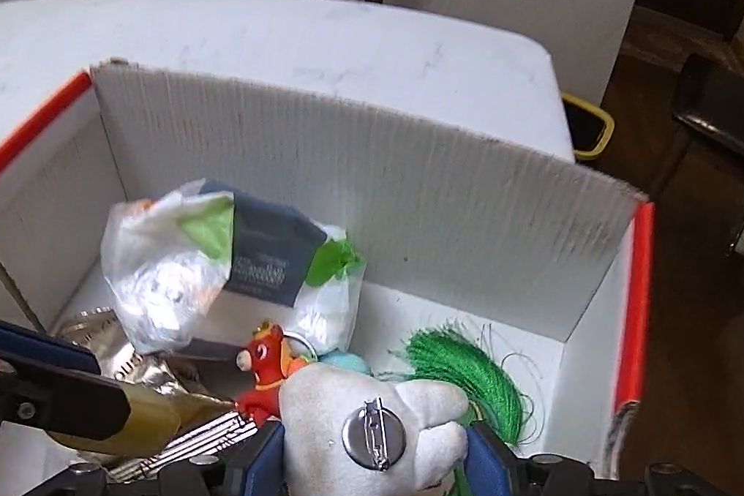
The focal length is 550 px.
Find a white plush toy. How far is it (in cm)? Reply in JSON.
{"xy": [337, 489], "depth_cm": 13.2}
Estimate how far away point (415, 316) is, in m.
0.29
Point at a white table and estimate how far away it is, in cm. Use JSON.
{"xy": [308, 35], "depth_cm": 46.4}
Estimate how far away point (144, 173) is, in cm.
28.9
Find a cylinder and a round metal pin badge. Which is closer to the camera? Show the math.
Cylinder: pixel (154, 419), depth ≈ 17.2 cm
Round metal pin badge: pixel (370, 437), depth ≈ 13.5 cm
Compare the depths: 13.5 < 17.2
Answer: round metal pin badge
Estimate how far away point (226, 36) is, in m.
0.46
